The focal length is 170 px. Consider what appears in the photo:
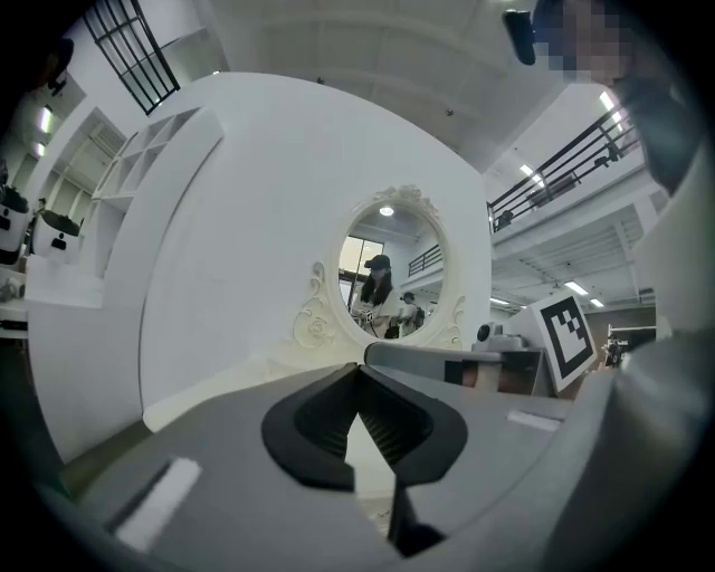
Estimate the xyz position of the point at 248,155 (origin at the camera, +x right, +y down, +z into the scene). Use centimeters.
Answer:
(-59.4, -70.5, 68.3)

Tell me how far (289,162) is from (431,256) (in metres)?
0.838

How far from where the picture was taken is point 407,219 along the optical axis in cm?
72.9

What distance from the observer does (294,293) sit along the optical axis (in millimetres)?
615

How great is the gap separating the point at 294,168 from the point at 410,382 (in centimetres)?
94.4

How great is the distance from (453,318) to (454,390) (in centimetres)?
66.4

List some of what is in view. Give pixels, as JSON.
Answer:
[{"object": "mirror", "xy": [387, 274]}]

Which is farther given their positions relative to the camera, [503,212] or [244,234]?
[503,212]

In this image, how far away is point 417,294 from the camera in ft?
2.355

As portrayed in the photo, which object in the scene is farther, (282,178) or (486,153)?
(486,153)

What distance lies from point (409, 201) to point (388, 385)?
0.769 metres

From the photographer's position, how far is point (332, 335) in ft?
1.876

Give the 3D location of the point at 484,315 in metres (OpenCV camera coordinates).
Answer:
(0.613, 0.147, 0.701)

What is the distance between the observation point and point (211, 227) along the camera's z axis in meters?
0.606

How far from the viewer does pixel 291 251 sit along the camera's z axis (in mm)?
638

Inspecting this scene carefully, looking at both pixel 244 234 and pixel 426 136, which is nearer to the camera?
pixel 244 234

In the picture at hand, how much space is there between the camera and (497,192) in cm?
322.2

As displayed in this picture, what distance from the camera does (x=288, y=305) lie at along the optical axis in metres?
0.605
